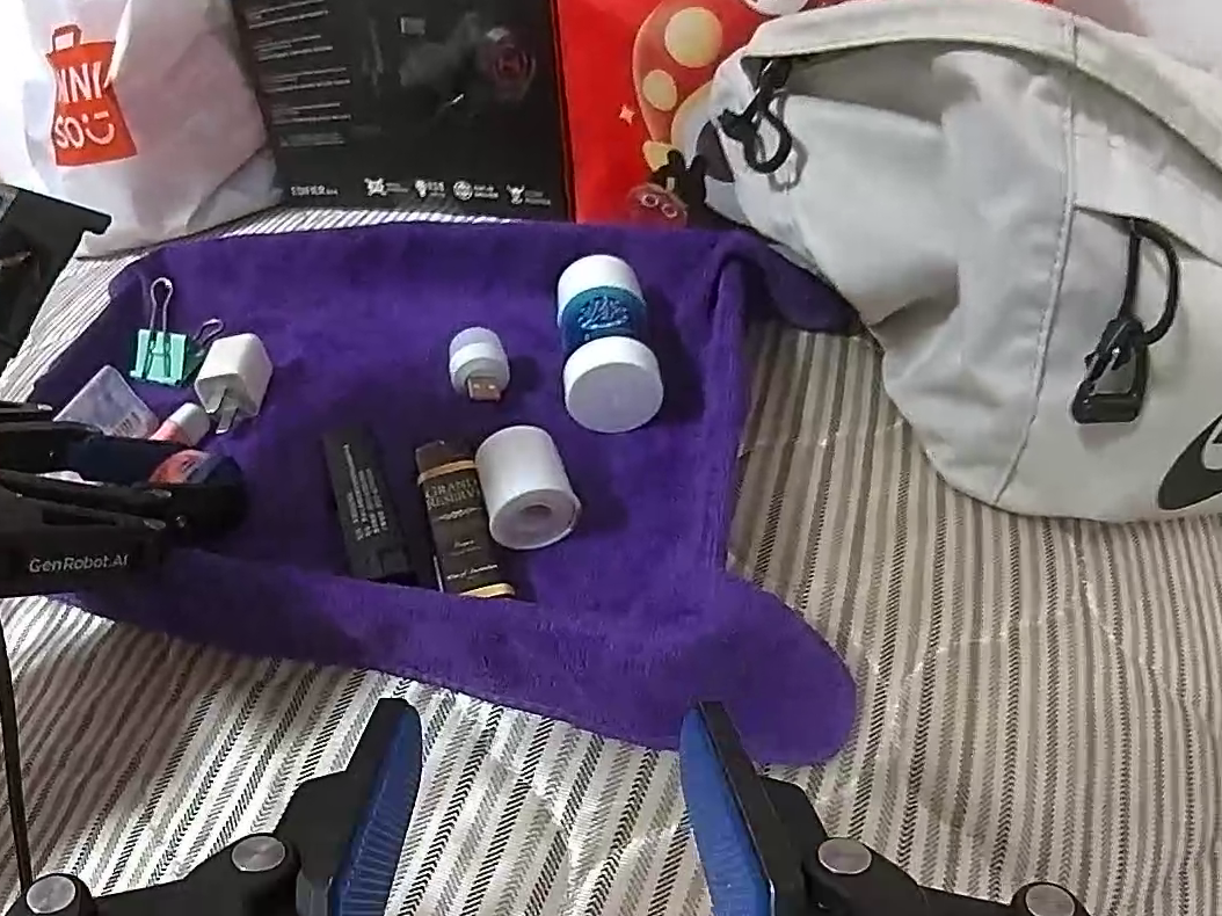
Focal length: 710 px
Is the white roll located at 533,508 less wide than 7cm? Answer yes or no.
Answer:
Yes
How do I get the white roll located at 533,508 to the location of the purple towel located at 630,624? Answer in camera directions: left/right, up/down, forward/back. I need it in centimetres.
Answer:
Right: 2.6cm, down: 3.2cm and back: 5.2cm
